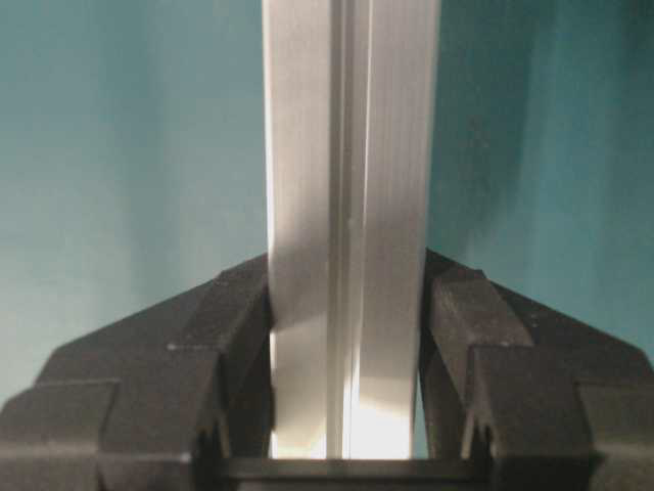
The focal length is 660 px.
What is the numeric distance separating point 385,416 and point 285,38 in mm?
73

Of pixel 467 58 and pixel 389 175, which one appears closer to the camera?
pixel 389 175

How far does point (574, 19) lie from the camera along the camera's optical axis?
21.4cm

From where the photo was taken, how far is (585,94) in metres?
0.224

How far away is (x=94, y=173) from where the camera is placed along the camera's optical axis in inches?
9.77

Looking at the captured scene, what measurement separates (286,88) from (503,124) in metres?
0.136

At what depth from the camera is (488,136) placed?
231 millimetres

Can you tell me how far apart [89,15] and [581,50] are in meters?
0.166

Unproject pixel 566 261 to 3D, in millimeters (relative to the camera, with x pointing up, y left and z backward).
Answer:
(-2, -90, -246)

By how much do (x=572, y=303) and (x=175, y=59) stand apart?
171mm

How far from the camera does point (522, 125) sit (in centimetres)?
22.8

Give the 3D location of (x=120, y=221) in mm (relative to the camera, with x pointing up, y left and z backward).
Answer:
(13, 78, -256)

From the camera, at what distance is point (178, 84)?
0.235 m

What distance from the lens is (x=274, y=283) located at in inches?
4.83

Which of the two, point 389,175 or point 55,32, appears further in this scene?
point 55,32

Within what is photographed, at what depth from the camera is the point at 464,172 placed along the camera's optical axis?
0.779 ft

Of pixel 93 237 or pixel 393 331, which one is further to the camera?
pixel 93 237

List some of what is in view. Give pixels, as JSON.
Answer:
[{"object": "rail", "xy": [347, 153]}]
